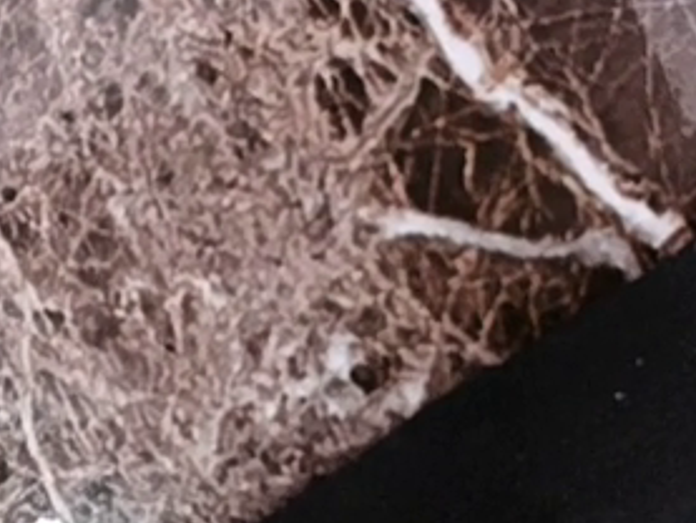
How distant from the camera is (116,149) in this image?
0.100 metres

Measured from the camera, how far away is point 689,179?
4.07 inches

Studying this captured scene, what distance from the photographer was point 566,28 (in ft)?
0.325

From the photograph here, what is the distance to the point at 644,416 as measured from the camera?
0.109m

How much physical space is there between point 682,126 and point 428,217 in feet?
0.113

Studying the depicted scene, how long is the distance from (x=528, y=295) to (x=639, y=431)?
0.082ft

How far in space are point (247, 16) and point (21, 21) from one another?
1.10 inches

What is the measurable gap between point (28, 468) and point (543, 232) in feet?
0.242

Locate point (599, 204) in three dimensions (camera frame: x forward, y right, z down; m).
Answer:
(0.104, 0.031, -0.007)

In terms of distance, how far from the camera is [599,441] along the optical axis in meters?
0.109

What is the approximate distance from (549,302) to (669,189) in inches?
0.84

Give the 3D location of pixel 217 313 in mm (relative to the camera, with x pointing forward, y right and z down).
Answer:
(105, -16, 6)

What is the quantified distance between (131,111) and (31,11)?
1.8 centimetres

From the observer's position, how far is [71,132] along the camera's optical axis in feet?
0.327

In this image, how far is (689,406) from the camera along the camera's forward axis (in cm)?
10.9

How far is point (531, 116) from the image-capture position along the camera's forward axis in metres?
0.101

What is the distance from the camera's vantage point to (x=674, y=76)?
10.1 cm

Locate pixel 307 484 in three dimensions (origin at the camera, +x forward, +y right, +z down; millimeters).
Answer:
(109, -6, 29)
